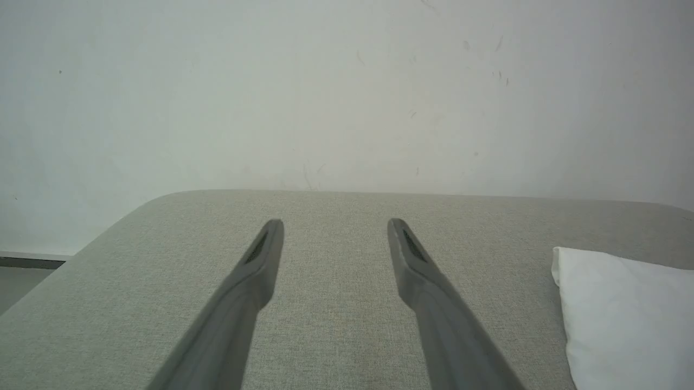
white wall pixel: (347,80)
